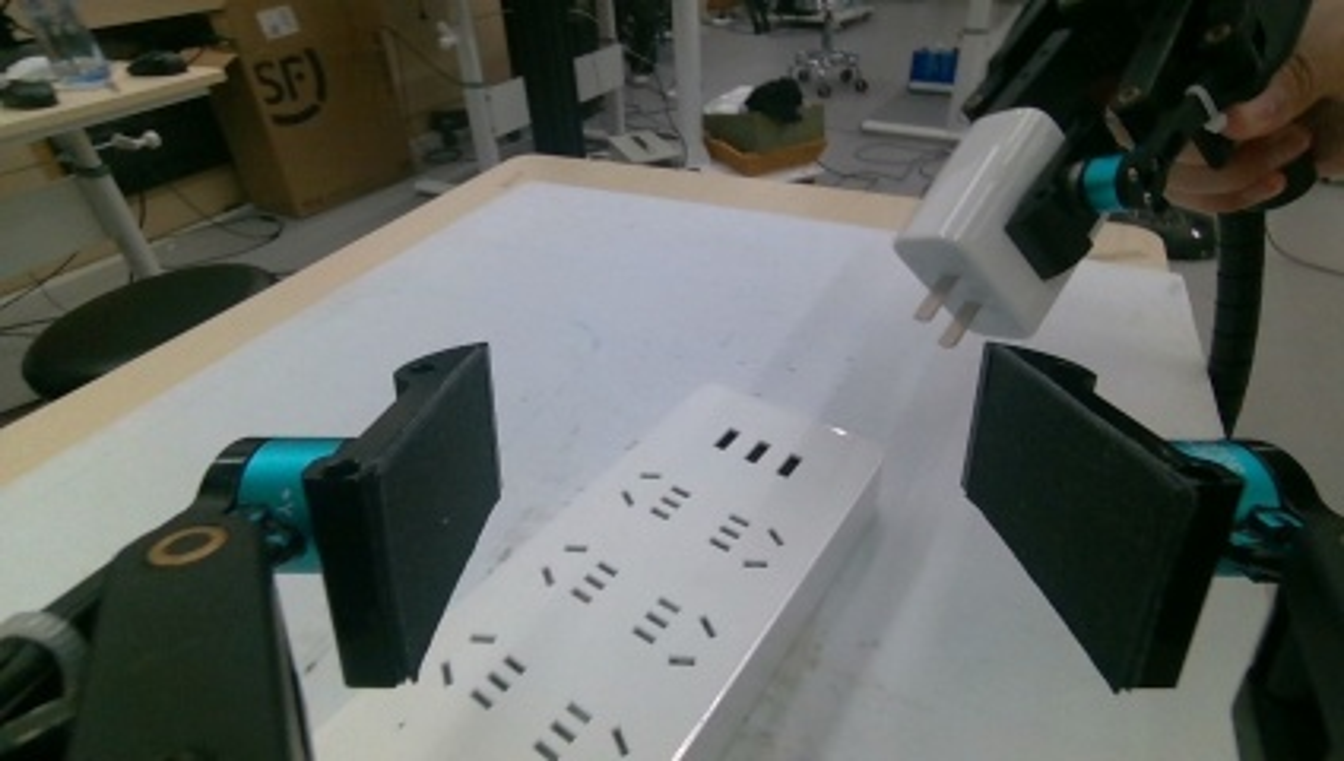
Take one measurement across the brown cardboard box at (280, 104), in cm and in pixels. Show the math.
Actual span ≈ 57.4 cm
Edges: (219, 119), (389, 80)
Span in the image = √((389 - 219)² + (119 - 80)²) = 174 px
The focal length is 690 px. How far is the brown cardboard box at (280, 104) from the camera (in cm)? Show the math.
Distance from the camera = focal length · actual span / span in the image = 690 · 57.4 / 174 = 227.6 cm
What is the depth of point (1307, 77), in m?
0.21
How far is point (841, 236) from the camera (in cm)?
49.2
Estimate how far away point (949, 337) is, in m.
0.21
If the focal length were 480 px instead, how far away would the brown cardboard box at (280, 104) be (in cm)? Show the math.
Distance from the camera = focal length · actual span / span in the image = 480 · 57.4 / 174 = 158.3 cm
